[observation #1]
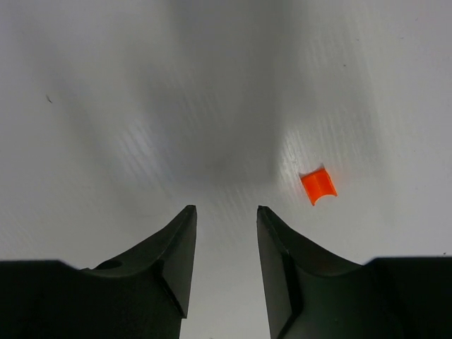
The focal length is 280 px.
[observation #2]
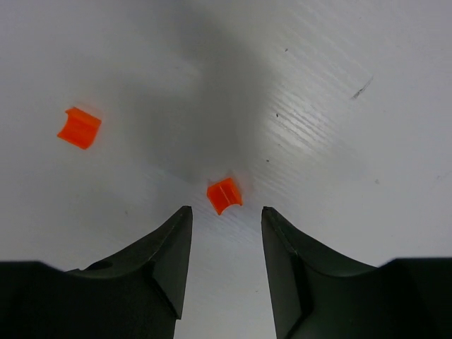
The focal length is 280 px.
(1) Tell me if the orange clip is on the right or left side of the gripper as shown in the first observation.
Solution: right
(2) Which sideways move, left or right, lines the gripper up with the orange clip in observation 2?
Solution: left
